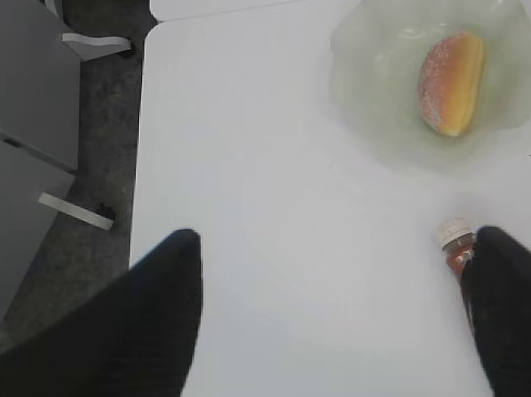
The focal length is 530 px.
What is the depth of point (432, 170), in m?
0.56
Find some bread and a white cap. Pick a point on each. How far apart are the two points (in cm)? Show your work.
Bread: pixel (453, 64), depth ≈ 53.2 cm
White cap: pixel (458, 227), depth ≈ 49.2 cm
Difference across the image ≈ 15.4 cm
Depth difference = 53.2 - 49.2 = 4.0 cm
Total distance = sqrt(difference across the image^2 + depth difference^2) = sqrt(15.4^2 + 4.0^2) = 15.9 cm
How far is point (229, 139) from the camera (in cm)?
60.8
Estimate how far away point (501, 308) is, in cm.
10.0
